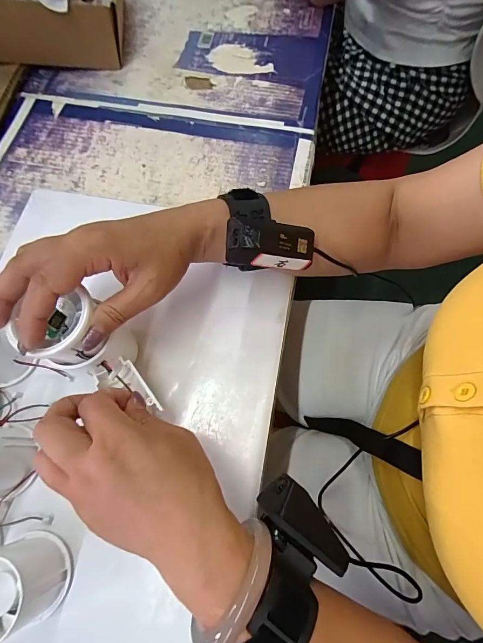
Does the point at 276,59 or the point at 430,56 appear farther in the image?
the point at 430,56

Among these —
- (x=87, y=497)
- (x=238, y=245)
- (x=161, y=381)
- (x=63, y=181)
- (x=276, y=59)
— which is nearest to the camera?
(x=87, y=497)

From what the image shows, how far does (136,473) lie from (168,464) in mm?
18

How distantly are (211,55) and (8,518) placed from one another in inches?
22.20

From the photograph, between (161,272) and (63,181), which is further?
(63,181)

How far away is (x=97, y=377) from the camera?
272 mm

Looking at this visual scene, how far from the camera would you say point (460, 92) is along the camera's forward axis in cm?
61.2

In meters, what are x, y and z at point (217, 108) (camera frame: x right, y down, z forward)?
(-0.028, -0.259, 0.420)

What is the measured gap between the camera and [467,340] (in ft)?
0.721

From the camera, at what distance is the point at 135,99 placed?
0.425 meters

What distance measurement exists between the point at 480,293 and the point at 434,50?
0.581 meters

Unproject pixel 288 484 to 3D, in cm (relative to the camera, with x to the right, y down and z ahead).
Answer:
(3.2, 10.8, 22.0)

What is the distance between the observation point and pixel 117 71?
17.48 inches

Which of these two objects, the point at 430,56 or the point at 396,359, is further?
the point at 430,56

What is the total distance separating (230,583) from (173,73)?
0.534 meters

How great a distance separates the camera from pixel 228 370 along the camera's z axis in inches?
11.98

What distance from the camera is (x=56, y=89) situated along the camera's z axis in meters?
0.437

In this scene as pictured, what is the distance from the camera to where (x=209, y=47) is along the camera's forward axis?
46.8cm

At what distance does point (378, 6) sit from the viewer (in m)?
0.572

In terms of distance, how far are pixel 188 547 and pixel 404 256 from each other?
293 mm

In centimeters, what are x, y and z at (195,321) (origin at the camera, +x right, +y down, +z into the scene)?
(-4.2, 0.1, 32.0)

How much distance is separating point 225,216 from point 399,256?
0.567 feet

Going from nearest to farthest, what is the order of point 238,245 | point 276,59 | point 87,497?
point 87,497, point 238,245, point 276,59
